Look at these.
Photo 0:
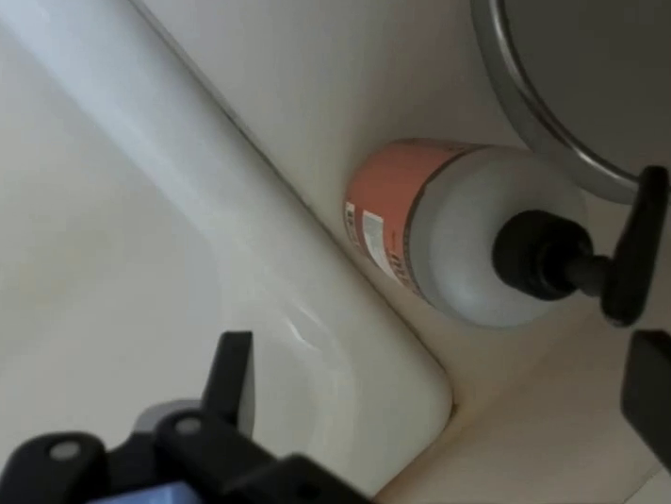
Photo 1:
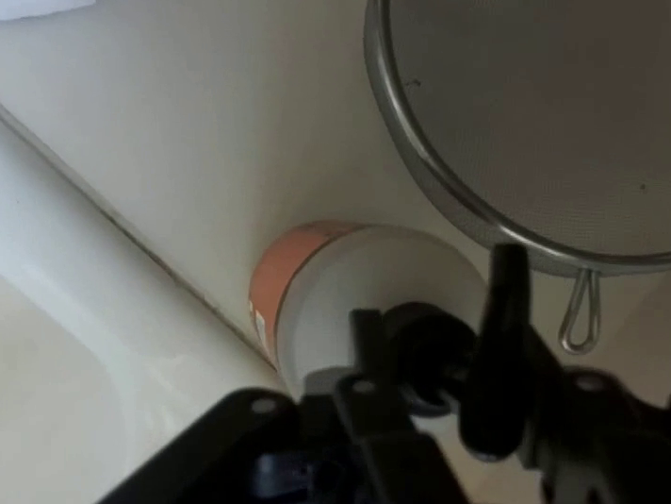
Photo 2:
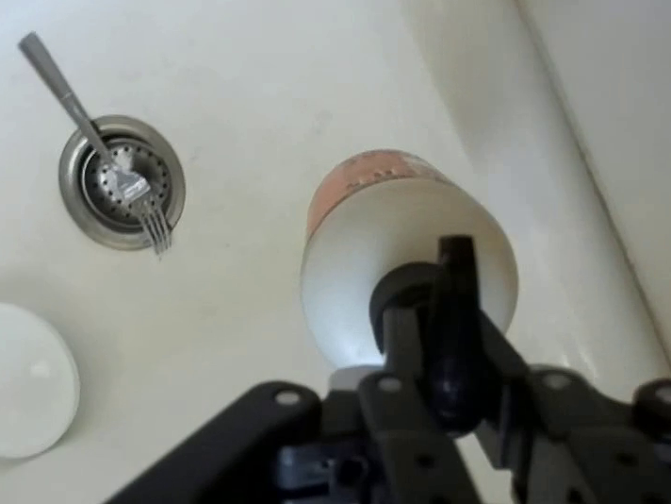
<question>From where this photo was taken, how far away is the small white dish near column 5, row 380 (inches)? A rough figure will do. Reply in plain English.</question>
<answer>Looks like 23 inches.</answer>
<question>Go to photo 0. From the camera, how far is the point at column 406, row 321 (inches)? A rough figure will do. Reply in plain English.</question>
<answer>15 inches from the camera.</answer>
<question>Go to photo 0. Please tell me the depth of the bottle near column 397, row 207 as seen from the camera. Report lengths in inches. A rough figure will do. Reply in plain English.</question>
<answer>That's 11 inches.</answer>
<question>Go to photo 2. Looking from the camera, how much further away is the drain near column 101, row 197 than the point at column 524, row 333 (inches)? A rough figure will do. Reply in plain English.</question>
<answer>The drain near column 101, row 197 is farther by 9 inches.</answer>
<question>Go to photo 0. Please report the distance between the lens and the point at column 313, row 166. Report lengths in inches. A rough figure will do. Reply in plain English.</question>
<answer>The point at column 313, row 166 sits about 14 inches away.</answer>
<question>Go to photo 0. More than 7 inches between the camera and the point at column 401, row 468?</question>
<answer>Yes.</answer>
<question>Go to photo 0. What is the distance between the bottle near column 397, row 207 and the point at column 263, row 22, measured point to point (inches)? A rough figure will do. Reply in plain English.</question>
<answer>Estimated: 5 inches.</answer>
